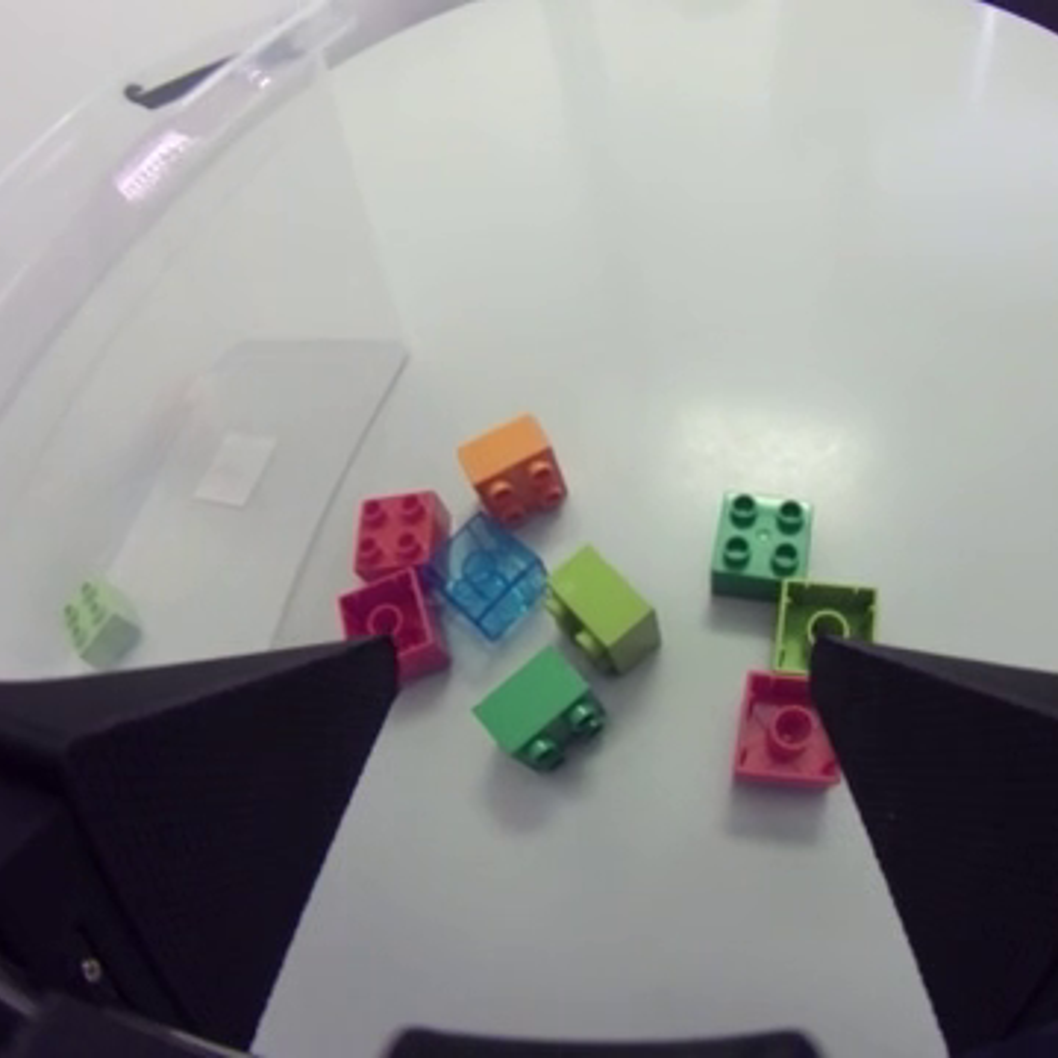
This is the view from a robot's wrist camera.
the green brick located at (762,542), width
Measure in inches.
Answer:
1.2in
